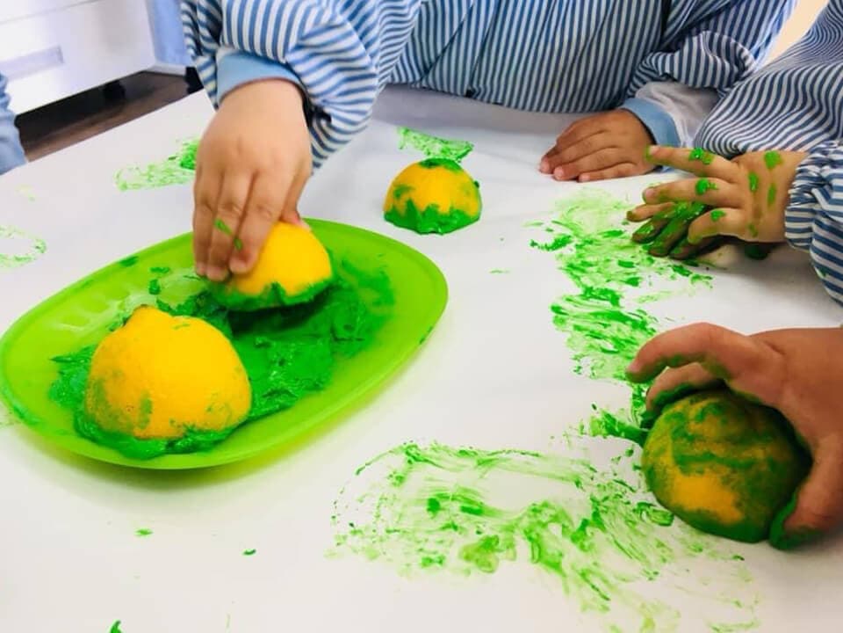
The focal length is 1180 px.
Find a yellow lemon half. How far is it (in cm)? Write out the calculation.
Pixel: (165, 379)
Endpoints: (88, 377), (248, 381)
Size in pixels = √((248 - 88)² + (381 - 377)²) = 160 px
Physical size ≈ 6.8 cm
Distance = focal length × physical size / size in pixels = 1180 × 6.8 / 160 = 50.1 cm
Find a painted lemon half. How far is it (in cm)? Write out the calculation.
Pixel: (723, 463)
Endpoints: (649, 433), (793, 491)
Size in pixels = √((793 - 649)² + (491 - 433)²) = 155 px
Physical size ≈ 6.3 cm
Distance = focal length × physical size / size in pixels = 1180 × 6.3 / 155 = 48.0 cm
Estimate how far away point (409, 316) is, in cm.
58.6
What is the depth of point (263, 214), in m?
0.581
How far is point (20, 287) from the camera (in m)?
0.631
